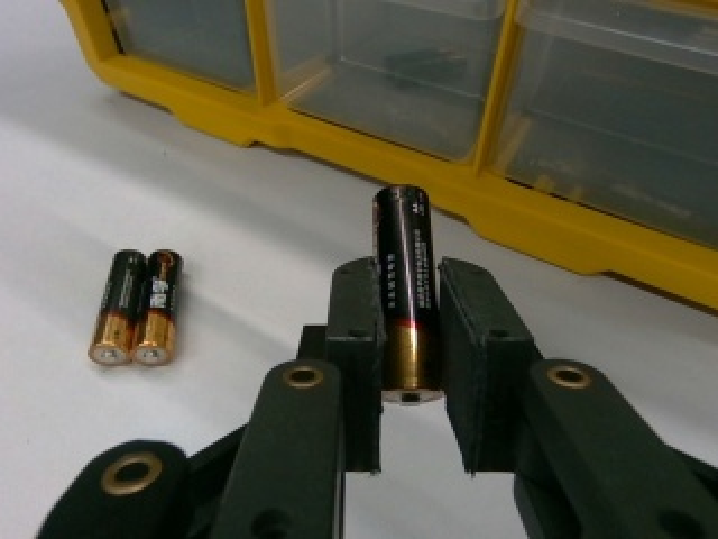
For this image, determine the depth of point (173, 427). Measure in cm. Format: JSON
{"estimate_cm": 16.0}
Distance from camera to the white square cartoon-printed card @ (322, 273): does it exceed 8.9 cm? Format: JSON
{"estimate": null}
